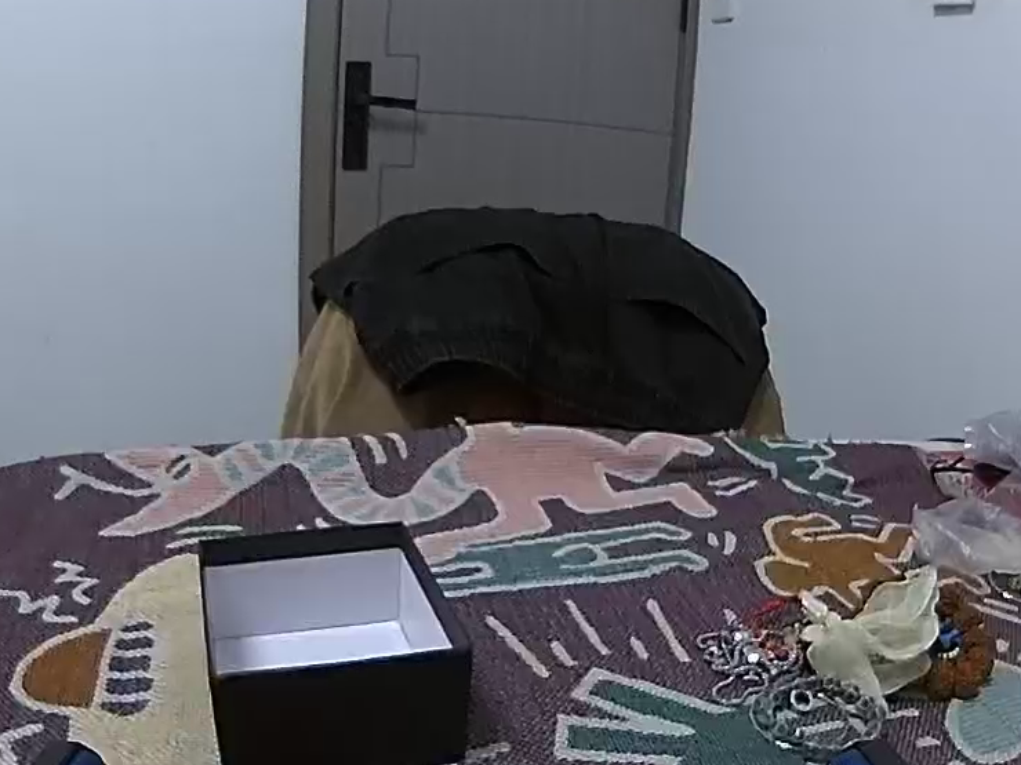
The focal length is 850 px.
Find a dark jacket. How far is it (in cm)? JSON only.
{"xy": [628, 327], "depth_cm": 85.9}
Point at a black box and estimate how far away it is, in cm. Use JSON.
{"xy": [290, 699], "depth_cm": 31.4}
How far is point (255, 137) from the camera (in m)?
1.611
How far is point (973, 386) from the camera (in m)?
1.099
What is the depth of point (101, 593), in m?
0.454
